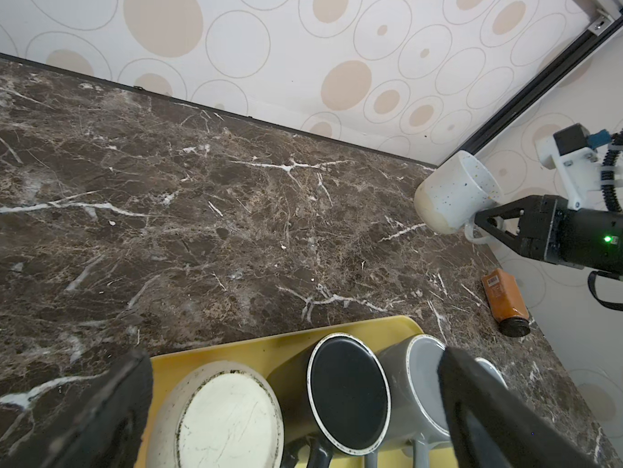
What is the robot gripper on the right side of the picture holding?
A mug

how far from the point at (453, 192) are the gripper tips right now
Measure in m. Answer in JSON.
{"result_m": 0.399}

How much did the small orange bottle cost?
The photo can't tell us what the orange bottle cost.

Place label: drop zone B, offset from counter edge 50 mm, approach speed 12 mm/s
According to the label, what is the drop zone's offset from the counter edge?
50 mm

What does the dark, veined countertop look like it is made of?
Marble or marble-look stone

